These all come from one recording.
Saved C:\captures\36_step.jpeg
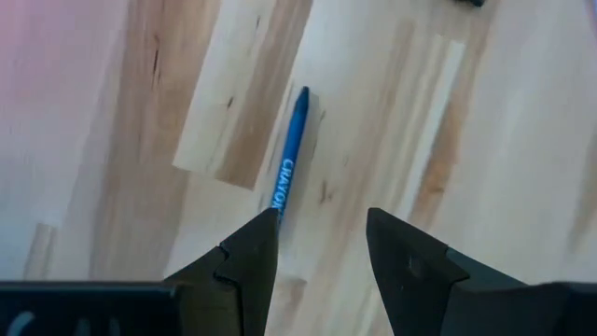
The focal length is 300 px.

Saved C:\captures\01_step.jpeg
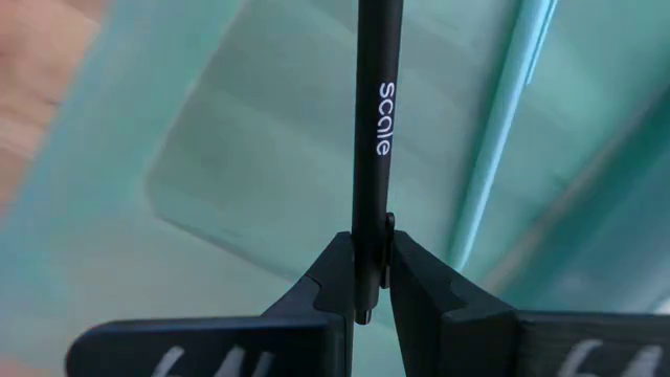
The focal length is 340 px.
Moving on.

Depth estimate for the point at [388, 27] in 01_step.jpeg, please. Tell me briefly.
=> I'd say 79 mm.
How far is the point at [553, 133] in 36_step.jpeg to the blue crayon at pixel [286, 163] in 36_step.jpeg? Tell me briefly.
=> Roughly 159 mm in a straight line.
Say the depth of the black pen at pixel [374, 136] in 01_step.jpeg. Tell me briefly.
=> About 88 mm.
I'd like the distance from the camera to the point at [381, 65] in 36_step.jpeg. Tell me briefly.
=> I'd say 164 mm.
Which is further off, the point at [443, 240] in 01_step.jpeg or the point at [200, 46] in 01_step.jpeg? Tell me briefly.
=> I'd go with the point at [443, 240] in 01_step.jpeg.
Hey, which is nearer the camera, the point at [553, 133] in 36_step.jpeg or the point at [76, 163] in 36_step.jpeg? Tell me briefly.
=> Pretty sure it's the point at [76, 163] in 36_step.jpeg.
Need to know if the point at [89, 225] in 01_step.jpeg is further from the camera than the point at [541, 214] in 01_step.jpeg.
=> no
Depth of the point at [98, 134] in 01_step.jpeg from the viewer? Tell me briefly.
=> Roughly 127 mm from the viewpoint.
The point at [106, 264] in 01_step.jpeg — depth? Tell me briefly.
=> I'd estimate 146 mm.
